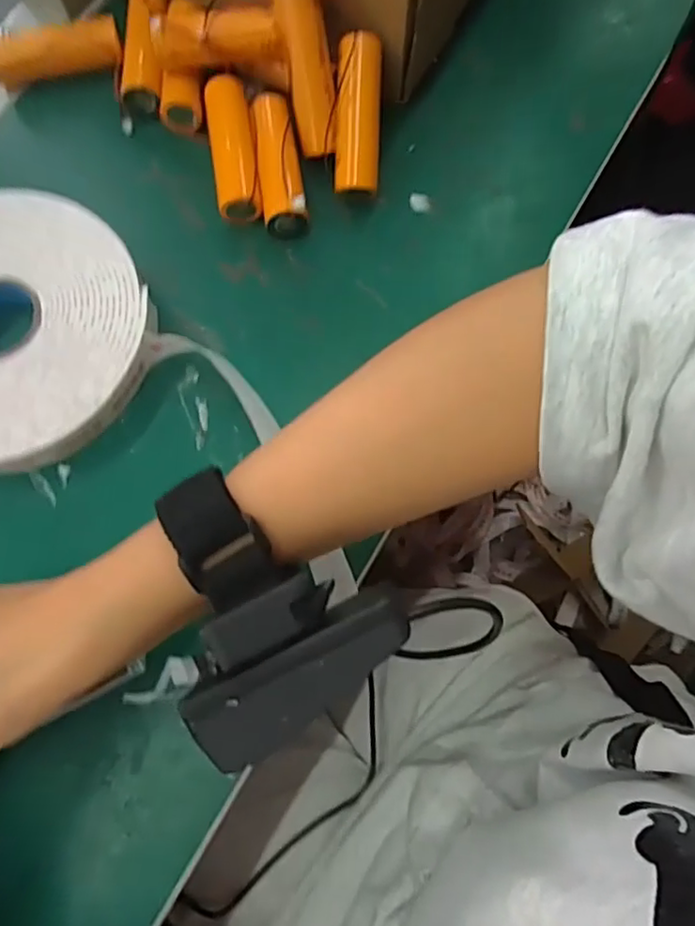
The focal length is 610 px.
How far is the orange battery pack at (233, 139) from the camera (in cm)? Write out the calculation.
Opposite edges: (222, 74), (242, 223)
Physical size ~ 7.8 cm
Size in pixels = sqrt((242 - 222)**2 + (223 - 74)**2) = 150 px
Distance = focal length * physical size / size in pixels = 610 * 7.8 / 150 = 31.7 cm
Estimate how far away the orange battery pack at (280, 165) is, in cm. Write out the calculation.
Opposite edges: (270, 92), (288, 238)
Physical size ~ 7.6 cm
Size in pixels = sqrt((288 - 270)**2 + (238 - 92)**2) = 147 px
Distance = focal length * physical size / size in pixels = 610 * 7.6 / 147 = 31.5 cm
